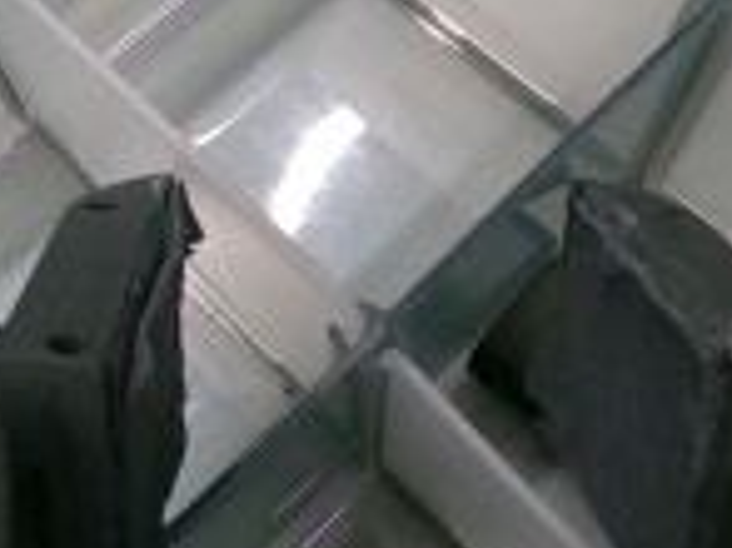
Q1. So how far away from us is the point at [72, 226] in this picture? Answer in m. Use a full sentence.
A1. The distance from the camera to the point at [72, 226] is 0.087 meters.

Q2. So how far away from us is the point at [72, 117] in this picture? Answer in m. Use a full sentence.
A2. The distance from the camera to the point at [72, 117] is 0.119 meters.

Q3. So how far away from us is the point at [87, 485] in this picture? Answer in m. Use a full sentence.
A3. The distance from the camera to the point at [87, 485] is 0.070 meters.

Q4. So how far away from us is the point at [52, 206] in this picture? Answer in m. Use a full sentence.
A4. The distance from the camera to the point at [52, 206] is 0.138 meters.

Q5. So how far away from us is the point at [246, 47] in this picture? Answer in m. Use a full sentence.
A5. The distance from the camera to the point at [246, 47] is 0.147 meters.

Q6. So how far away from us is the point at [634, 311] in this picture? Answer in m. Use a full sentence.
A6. The distance from the camera to the point at [634, 311] is 0.083 meters.

